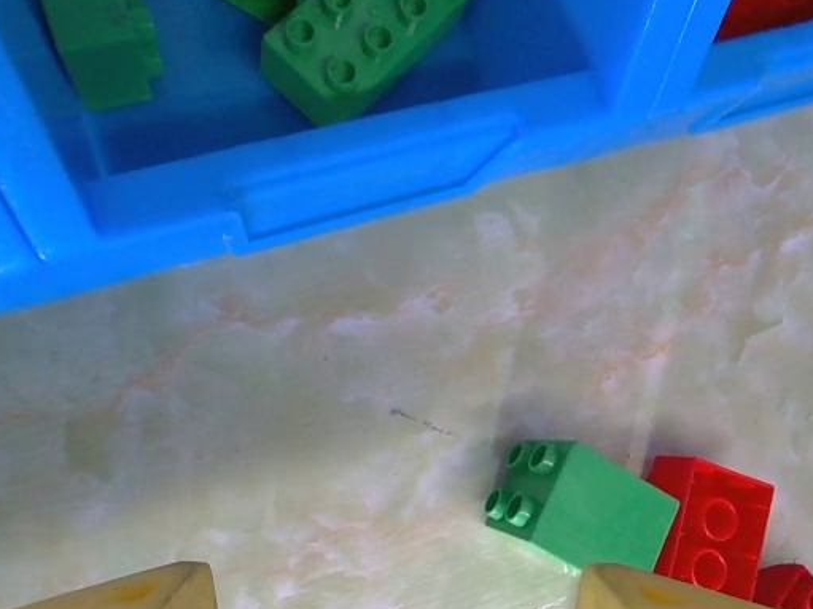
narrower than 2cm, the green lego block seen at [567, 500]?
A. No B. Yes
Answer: A
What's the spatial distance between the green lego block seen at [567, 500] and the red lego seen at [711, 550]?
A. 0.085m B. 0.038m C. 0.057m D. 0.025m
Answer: C
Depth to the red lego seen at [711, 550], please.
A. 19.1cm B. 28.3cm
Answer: A
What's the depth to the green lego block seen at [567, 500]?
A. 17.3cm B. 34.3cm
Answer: A
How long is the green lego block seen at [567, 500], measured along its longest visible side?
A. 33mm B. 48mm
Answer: B
